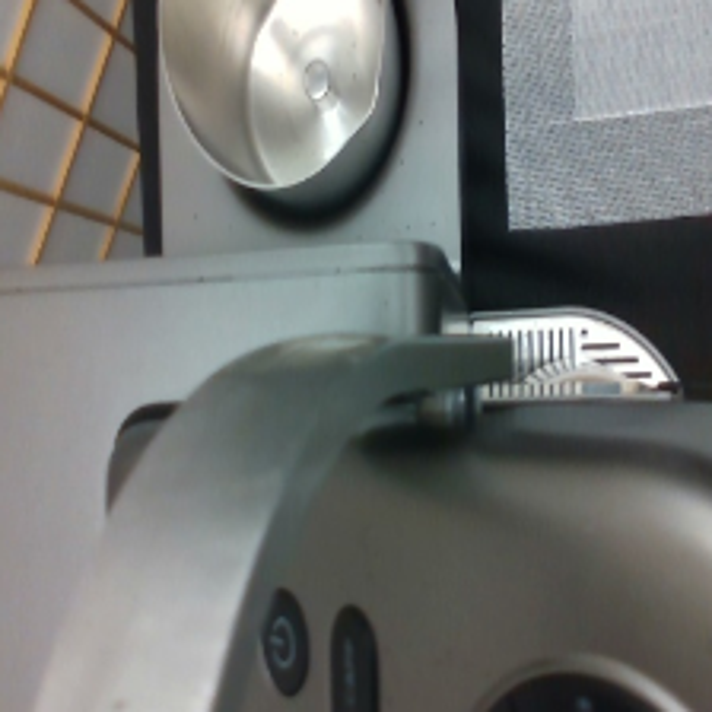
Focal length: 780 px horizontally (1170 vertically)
**Question:** Along the viewing direction, how far away is the spot at pixel 576,189? (Unit: cm)
**Answer:** 46.5

**Question:** Please determine how far apart the spot at pixel 624,49 and the spot at pixel 103,370 are. (Unit: cm)
**Answer:** 34.3

**Question:** What distance separates the spot at pixel 583,100 from the camera? (Unit: cm)
**Answer:** 46.6

**Question:** What is the depth value of the spot at pixel 513,103? (Unit: cm)
**Answer:** 47.2

**Question:** is the spot at pixel 103,370 behind the spot at pixel 611,68 depth-wise
Return a boolean.
**Answer:** False

**Question:** What distance is the spot at pixel 481,179 from the camera at? (Unit: cm)
**Answer:** 47.2

**Question:** How far apart are the spot at pixel 513,103 and the spot at pixel 576,189 in real space, point to point? (Unit: cm)
**Answer:** 5.1

